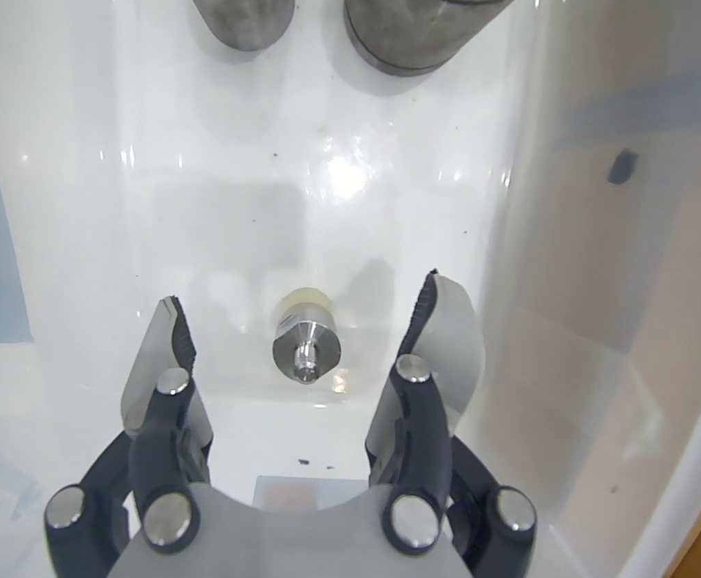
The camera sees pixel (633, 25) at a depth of 9.9 centimetres.
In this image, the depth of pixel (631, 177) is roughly 10.2 centimetres.
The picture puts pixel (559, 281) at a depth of 13.0 centimetres.
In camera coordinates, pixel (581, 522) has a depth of 11.0 centimetres.
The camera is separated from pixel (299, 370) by 11.4 centimetres.
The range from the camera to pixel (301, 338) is 11.7 centimetres.
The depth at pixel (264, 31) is 11.9 centimetres.
